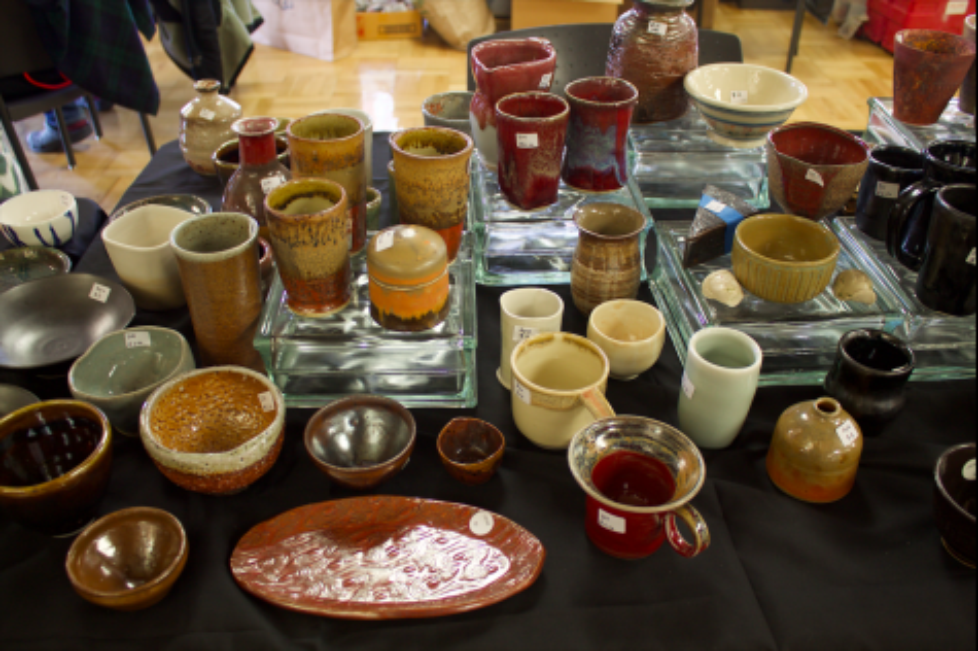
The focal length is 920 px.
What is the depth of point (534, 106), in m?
0.995
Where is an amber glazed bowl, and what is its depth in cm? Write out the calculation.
Location: (215, 429)
Opposite edges: (143, 441), (283, 417)
Size in pixels = √((283 - 143)² + (441 - 417)²) = 142 px
True size ≈ 12.9 cm
Depth = focal length · true size / size in pixels = 920 · 12.9 / 142 = 83.6 cm
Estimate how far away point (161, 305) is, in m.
1.014
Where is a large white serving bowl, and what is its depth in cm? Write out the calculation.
Location: (744, 101)
Opposite edges: (686, 91), (801, 104)
Size in pixels = √((801 - 686)² + (104 - 91)²) = 116 px
True size ≈ 14.5 cm
Depth = focal length · true size / size in pixels = 920 · 14.5 / 116 = 115.0 cm
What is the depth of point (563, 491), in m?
0.823
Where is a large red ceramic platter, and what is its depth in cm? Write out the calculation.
Location: (388, 559)
Opposite edges: (231, 559), (544, 555)
Size in pixels = √((544 - 231)² + (559 - 555)²) = 313 px
True size ≈ 25.9 cm
Depth = focal length · true size / size in pixels = 920 · 25.9 / 313 = 76.1 cm
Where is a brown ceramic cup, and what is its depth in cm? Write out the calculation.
Location: (221, 285)
Opposite edges: (213, 213), (233, 363)
Size in pixels = √((233 - 213)² + (363 - 213)²) = 151 px
True size ≈ 14.3 cm
Depth = focal length · true size / size in pixels = 920 · 14.3 / 151 = 87.1 cm
